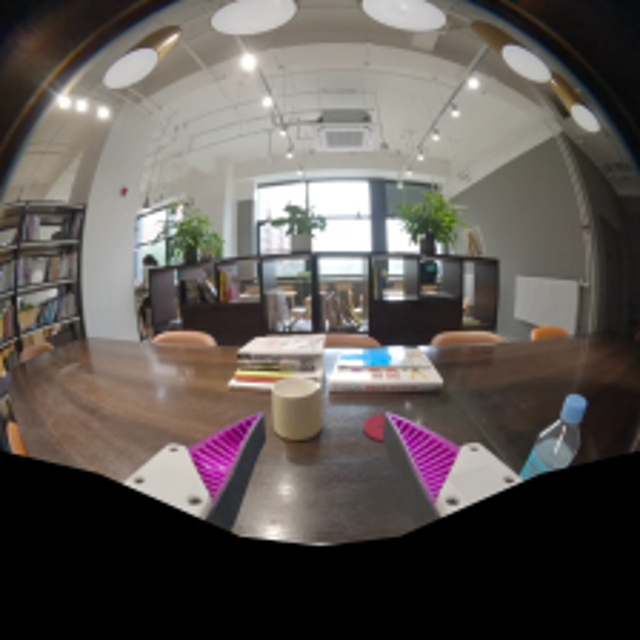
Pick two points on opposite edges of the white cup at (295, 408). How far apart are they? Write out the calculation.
True span ≈ 7.7 cm
Edges: (272, 408), (318, 408)
Span in pixels = 318 - 272 = 46 px
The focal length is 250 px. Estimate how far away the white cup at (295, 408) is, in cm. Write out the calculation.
Distance = focal length × true span / span in pixels = 250 × 7.7 / 46 = 41.8 cm
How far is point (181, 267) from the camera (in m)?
1.780
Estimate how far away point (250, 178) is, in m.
5.614
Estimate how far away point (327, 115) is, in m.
2.683
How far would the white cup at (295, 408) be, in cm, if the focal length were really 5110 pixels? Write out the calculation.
Distance = focal length × true span / span in pixels = 5110 × 7.7 / 46 = 855.4 cm
